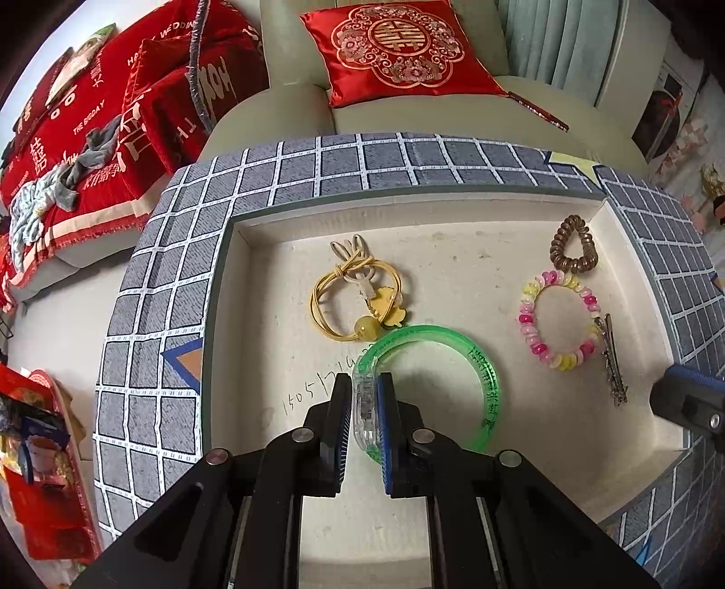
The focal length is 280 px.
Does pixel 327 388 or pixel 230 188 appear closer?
pixel 327 388

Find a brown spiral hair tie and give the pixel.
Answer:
(573, 245)

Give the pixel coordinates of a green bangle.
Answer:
[485,372]

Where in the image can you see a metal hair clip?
[612,358]

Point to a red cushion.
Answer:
(399, 45)

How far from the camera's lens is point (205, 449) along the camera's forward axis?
0.103 m

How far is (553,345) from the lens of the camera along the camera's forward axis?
0.141 meters

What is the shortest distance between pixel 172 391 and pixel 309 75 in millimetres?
837

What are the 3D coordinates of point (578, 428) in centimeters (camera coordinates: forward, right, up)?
(11.9, 12.7, -7.1)

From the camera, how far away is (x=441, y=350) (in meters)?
0.146

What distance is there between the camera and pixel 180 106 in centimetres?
40.2

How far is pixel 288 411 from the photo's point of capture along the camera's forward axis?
138 millimetres

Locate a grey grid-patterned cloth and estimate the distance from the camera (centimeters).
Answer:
(150, 317), 17.4 centimeters

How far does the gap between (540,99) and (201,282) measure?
81.2 cm

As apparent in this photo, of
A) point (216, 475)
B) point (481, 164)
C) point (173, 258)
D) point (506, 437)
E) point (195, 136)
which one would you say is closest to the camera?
point (216, 475)

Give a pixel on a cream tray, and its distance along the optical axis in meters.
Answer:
(254,345), 0.154 meters

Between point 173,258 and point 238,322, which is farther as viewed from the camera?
point 173,258

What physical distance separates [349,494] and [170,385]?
0.135 meters

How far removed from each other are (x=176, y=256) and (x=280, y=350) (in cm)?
14.0

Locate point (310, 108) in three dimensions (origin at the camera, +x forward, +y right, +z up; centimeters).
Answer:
(43.8, -10.9, 39.7)

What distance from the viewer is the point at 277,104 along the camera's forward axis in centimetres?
41.4

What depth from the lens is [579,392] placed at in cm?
12.7

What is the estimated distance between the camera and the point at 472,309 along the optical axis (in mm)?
155
